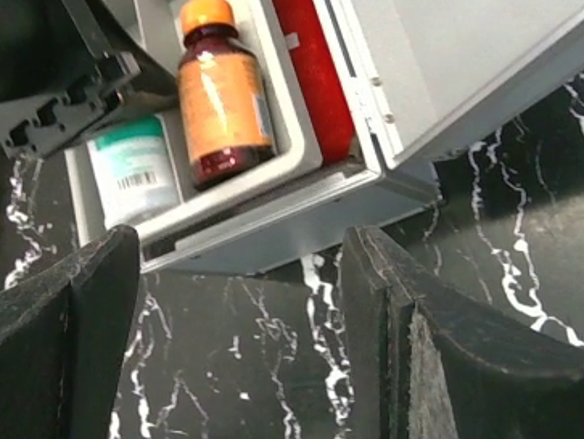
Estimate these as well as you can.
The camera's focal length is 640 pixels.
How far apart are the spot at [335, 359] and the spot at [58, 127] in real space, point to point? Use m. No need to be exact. Roughly 0.25m in a straight line.
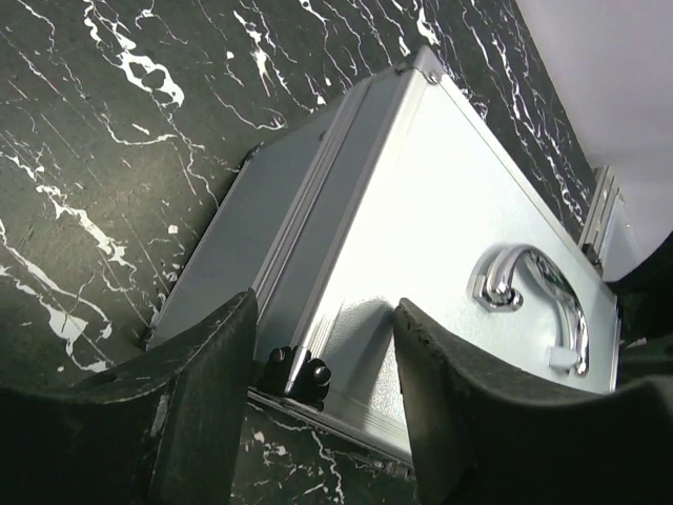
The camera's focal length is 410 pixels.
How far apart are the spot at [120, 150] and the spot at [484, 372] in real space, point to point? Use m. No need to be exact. Roughly 0.24m in a straight line.
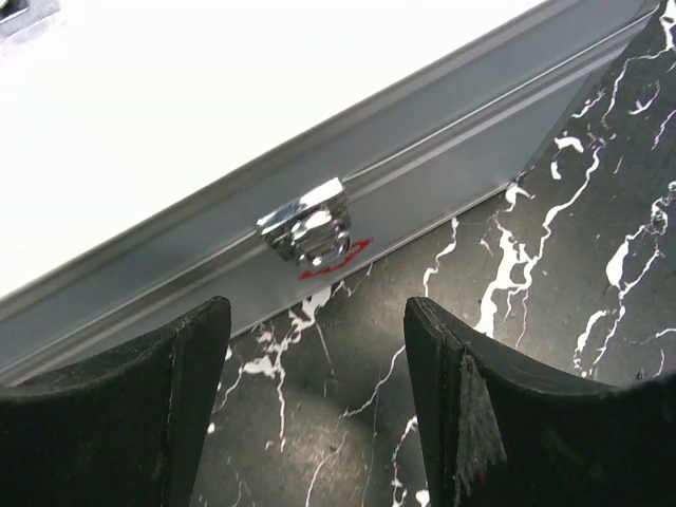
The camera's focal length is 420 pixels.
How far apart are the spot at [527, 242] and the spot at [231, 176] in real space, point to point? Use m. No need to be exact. Roughly 0.20m in a straight line.
